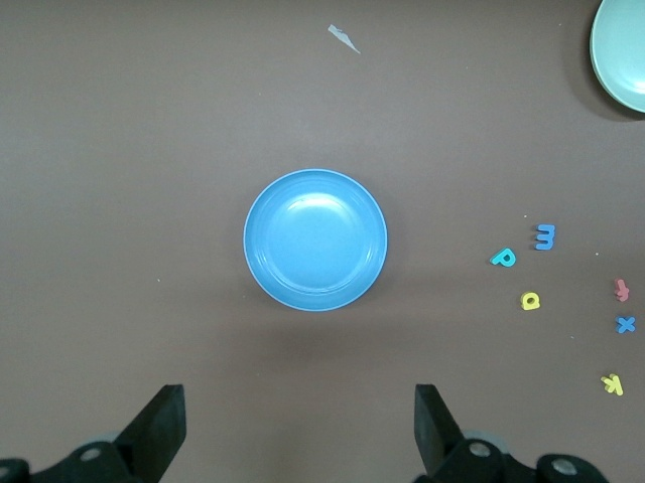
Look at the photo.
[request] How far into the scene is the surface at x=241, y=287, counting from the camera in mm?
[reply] 569 mm
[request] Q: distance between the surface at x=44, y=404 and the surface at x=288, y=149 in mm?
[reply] 534 mm
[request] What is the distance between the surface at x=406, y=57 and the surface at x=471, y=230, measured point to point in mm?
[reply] 258 mm
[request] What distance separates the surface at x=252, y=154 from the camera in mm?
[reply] 547 mm
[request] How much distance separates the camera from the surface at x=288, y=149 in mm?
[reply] 546 mm
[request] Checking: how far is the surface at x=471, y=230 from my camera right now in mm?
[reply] 561 mm
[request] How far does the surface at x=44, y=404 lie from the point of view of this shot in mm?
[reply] 590 mm
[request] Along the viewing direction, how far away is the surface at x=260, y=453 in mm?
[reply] 600 mm
